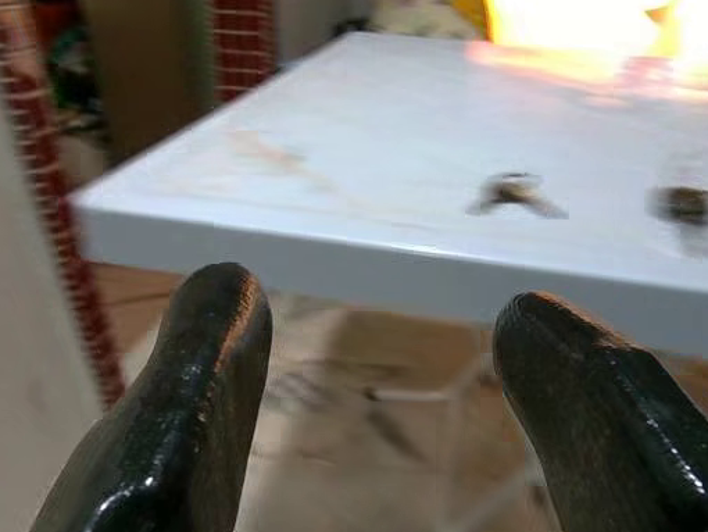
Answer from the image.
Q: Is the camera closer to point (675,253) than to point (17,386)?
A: yes
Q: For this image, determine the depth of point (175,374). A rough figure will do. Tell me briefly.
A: 66 mm from the camera.
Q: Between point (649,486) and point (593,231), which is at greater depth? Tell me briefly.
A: Point (593,231).
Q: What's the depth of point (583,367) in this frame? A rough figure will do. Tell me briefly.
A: 74 mm from the camera.
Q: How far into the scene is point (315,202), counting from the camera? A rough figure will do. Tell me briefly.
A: It's about 383 mm away.
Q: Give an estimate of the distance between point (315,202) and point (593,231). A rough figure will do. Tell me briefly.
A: The distance is about 177 mm.
